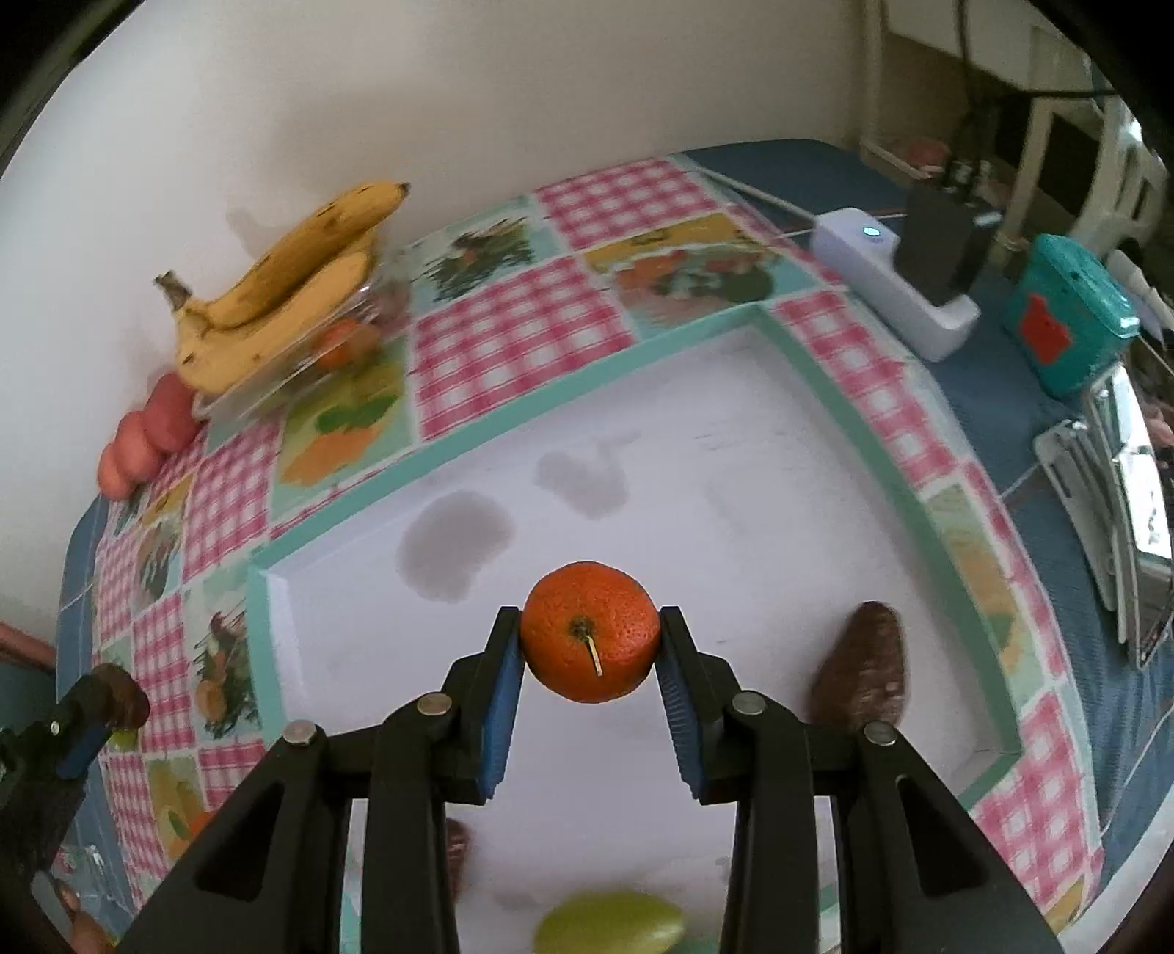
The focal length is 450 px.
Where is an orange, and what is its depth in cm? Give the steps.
Pixel: (588, 621)
Edges: (524, 607), (654, 658)
Apparent size = sqrt((654 - 524)^2 + (658 - 607)^2) = 140 px
True size ≈ 3.3 cm
Distance from the camera = focal length * true size / apparent size = 450 * 3.3 / 140 = 10.6 cm
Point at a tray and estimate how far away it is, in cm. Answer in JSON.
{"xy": [719, 472], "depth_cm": 17.8}
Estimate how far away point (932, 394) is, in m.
0.17
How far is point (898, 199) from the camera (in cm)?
24.7
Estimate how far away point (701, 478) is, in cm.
17.9
